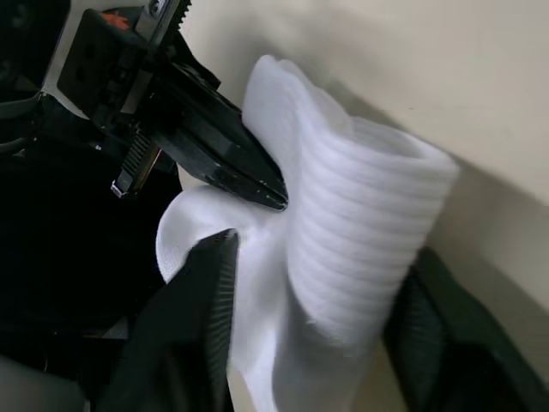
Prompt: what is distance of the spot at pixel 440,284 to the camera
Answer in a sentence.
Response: I'd estimate 6 cm.

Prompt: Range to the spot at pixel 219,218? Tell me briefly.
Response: 14 cm from the camera.

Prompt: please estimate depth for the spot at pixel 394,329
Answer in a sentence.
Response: I'd say 7 cm.

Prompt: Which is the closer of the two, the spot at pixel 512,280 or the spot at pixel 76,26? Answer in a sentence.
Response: It looks like the spot at pixel 512,280 is nearer.

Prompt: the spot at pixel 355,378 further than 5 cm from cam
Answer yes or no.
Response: Yes

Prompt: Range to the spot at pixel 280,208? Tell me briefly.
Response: 12 cm.

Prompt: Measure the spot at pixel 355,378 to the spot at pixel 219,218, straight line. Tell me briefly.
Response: About 8 cm, straight-line.

